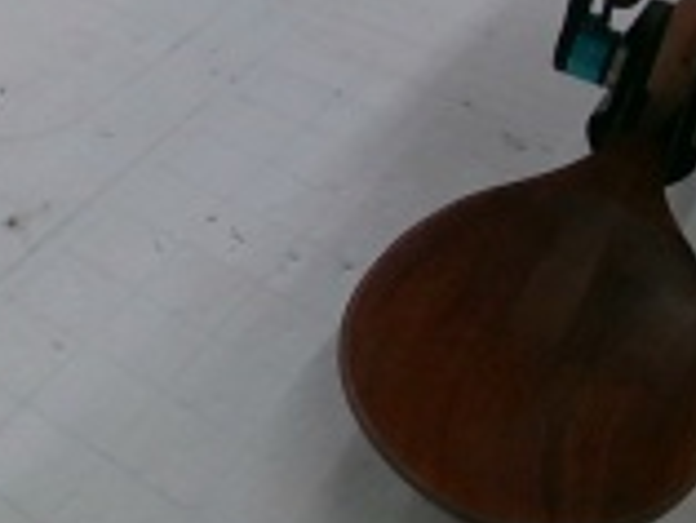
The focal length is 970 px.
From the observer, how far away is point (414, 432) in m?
0.18

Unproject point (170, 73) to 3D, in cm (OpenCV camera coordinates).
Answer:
(-5.6, -6.0, 30.0)

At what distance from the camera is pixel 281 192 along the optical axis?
26.7cm

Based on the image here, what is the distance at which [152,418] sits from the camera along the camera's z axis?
0.21m

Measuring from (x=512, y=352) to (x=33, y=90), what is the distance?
0.17 metres

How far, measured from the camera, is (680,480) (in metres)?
0.18

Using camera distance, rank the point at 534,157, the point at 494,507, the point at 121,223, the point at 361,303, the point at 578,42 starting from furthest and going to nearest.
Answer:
1. the point at 534,157
2. the point at 121,223
3. the point at 578,42
4. the point at 361,303
5. the point at 494,507

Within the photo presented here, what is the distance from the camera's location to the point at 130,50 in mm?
306

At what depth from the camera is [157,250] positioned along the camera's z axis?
0.25 meters

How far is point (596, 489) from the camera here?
0.17m

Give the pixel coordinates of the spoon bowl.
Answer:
(538, 343)

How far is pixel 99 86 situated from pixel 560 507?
19.2cm

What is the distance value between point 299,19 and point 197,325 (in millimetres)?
138

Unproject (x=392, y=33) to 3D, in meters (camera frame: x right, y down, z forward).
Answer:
(0.015, -0.079, 0.328)

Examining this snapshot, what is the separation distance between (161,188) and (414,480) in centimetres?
12.4

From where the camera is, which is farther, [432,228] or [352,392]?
[432,228]

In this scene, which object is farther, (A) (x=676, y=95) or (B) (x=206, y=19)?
(B) (x=206, y=19)

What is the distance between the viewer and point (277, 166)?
27.5cm
